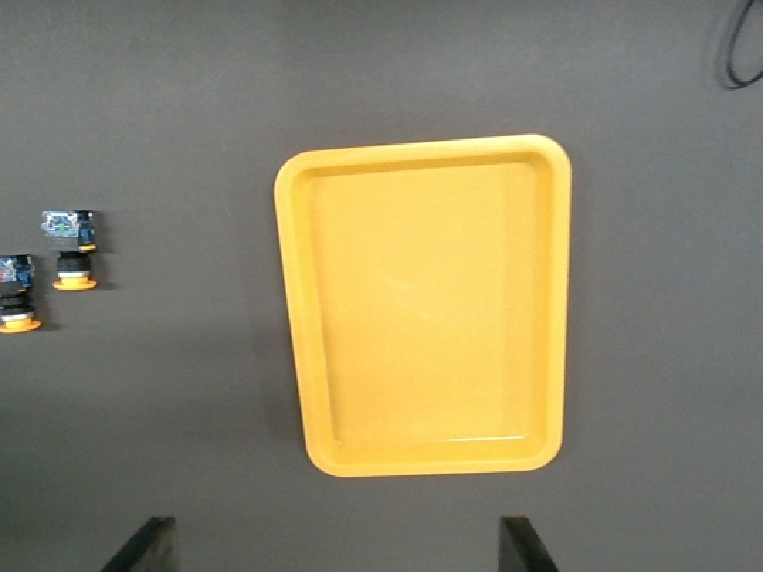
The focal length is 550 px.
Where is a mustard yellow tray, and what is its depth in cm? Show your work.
Location: (424, 251)
Edges: (421, 143), (433, 472)
Apparent size = √((433 - 421)² + (472 - 143)²) = 329 px
Real size ≈ 33.2 cm
Depth = focal length × real size / apparent size = 550 × 33.2 / 329 = 55.5 cm
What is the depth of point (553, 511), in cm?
62.1
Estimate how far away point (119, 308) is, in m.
0.583
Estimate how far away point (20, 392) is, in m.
0.624
